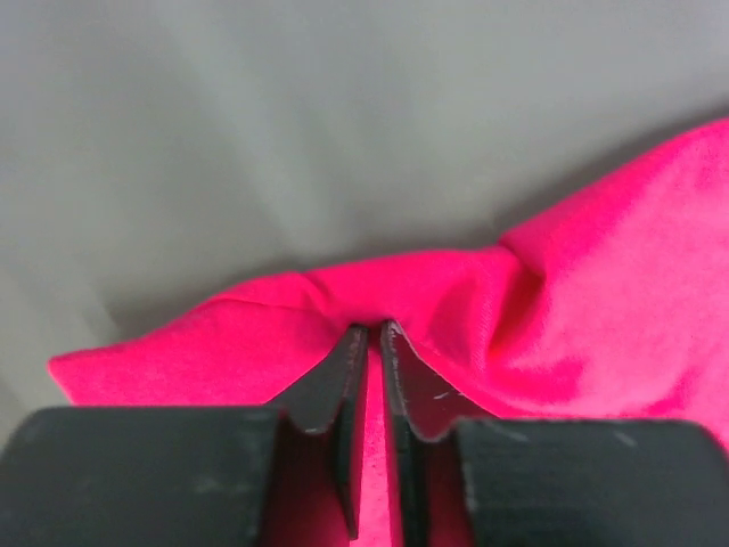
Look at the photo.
Looking through the camera, the spot at x=108, y=434 is about 0.033 m away.
From the lens, the spot at x=377, y=196 is about 0.137 m away.
Relative to the camera, the spot at x=169, y=294 sits at a depth of 0.144 m.
From where the picture was taken, the spot at x=367, y=203 is about 0.138 m away.
The picture puts the spot at x=354, y=124 at a depth of 0.131 m.
The spot at x=635, y=260 appears at a camera distance of 0.135 m.
The depth of the spot at x=684, y=298 is 0.142 m.
